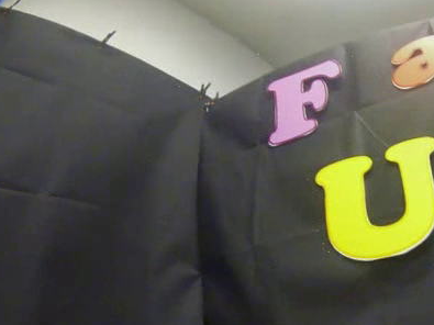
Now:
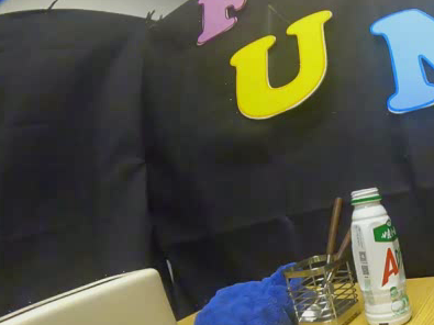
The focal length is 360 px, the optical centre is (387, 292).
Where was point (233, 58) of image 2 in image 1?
[319, 175]
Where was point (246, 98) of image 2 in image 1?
[340, 230]
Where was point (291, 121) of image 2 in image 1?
[394, 266]
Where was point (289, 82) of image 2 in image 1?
[393, 222]
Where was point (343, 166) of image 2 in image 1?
out of view
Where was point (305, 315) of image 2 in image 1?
out of view
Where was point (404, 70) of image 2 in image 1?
out of view
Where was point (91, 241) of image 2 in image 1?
out of view
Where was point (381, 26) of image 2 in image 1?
out of view
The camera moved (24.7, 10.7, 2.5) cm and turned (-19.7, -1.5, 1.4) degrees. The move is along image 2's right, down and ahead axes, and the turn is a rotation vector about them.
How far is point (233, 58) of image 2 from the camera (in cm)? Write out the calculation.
Same point in image 1: (319, 175)
Lens distortion: too large to triangulate
Estimated depth ≈ 69.4 cm
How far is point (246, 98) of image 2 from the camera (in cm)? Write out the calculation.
Same point in image 1: (340, 230)
Lens distortion: too large to triangulate
Estimated depth ≈ 71.4 cm
